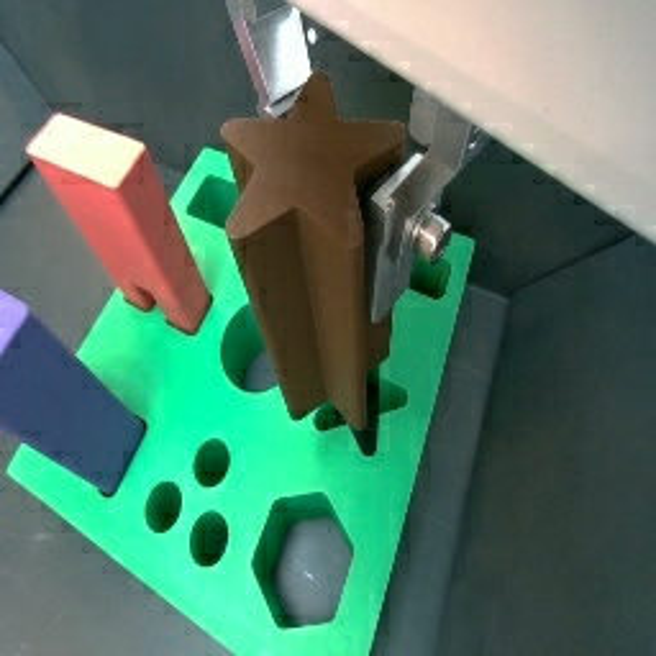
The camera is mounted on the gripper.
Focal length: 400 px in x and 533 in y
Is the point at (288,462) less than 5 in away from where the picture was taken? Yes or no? No.
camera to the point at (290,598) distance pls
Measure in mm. Around 245 mm.
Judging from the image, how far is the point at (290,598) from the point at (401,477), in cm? Around 9.3 cm.
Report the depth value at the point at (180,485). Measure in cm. Around 23.0 cm.
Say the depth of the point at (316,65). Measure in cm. Around 29.1 cm.
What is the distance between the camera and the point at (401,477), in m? Around 0.219 m.
